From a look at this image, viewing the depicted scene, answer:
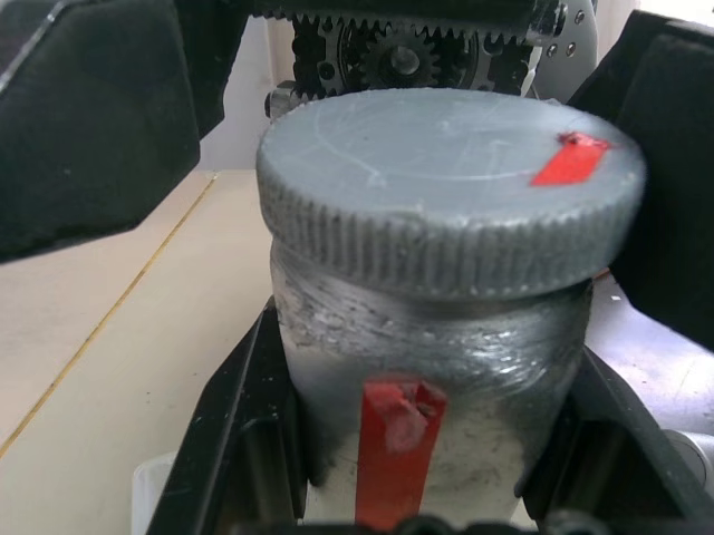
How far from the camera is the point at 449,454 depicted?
58 mm

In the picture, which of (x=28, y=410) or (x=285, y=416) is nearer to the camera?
(x=285, y=416)

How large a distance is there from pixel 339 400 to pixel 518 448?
1.04 inches

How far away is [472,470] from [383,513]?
0.62 inches

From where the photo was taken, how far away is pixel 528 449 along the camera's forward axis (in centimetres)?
6.3

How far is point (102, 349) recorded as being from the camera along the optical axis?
34.3 centimetres

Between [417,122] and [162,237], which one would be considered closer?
[417,122]

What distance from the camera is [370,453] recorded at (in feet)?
0.193

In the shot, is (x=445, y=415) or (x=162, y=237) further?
(x=162, y=237)

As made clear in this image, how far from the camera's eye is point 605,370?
69 millimetres

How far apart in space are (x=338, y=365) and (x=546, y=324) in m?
0.026

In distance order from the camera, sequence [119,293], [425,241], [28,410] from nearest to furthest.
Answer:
1. [425,241]
2. [28,410]
3. [119,293]

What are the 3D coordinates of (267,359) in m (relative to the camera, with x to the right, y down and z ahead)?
(-0.014, 0.014, 0.068)

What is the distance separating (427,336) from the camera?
51 mm

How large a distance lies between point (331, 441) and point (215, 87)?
62 millimetres

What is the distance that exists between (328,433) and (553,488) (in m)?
0.036

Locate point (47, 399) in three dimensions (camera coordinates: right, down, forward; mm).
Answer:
(-218, 92, 303)

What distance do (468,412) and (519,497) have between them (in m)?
0.027

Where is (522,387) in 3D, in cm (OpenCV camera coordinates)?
(2.1, 1.5, 5.5)

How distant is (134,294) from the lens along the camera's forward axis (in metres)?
0.403

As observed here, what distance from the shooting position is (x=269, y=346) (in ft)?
0.231

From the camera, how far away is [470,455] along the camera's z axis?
5.9 centimetres

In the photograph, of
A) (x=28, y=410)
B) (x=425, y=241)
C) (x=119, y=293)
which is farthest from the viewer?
(x=119, y=293)
